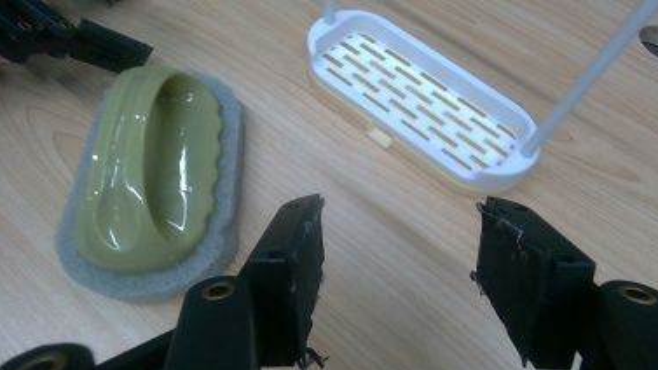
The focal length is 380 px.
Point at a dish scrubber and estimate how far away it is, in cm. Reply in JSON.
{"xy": [147, 236], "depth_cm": 16.1}
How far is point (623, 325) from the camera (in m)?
0.06
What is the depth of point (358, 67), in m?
0.26
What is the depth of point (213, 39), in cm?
27.3
